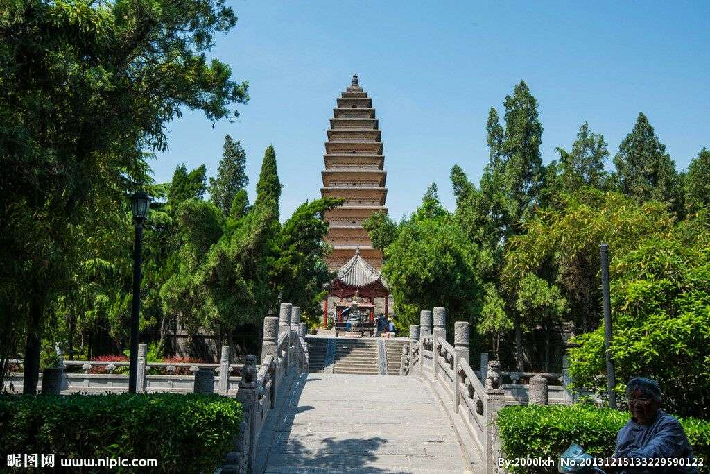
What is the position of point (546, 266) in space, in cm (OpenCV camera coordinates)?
(635, 97, 1920)

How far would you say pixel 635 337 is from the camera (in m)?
7.30

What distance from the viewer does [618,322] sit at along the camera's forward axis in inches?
308

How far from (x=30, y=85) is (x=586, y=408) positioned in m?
7.08

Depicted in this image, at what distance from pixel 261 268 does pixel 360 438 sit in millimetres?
12696

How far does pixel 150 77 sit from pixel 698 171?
66.8ft

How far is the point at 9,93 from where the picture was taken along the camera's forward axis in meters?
6.48

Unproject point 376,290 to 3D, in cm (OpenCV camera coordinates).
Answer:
(94, 237, 2564)

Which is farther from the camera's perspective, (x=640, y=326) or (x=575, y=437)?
(x=640, y=326)

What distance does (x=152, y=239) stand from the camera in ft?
76.1

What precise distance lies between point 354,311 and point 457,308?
4.92 m

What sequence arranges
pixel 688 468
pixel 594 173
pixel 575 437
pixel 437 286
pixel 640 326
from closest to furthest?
1. pixel 688 468
2. pixel 575 437
3. pixel 640 326
4. pixel 437 286
5. pixel 594 173

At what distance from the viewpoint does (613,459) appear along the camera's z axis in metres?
3.27

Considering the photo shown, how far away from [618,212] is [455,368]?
936cm

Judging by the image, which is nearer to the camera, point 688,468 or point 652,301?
point 688,468

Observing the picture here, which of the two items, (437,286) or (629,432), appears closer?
(629,432)

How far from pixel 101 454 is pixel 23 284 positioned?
242 cm

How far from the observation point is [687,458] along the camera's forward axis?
319cm

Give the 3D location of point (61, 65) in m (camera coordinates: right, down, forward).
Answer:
(-3.13, -1.82, 6.16)

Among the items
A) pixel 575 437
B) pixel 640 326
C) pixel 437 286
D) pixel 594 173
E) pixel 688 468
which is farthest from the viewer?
pixel 594 173

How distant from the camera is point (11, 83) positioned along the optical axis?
6422 mm

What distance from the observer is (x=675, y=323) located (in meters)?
6.91

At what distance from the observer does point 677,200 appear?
22.6m
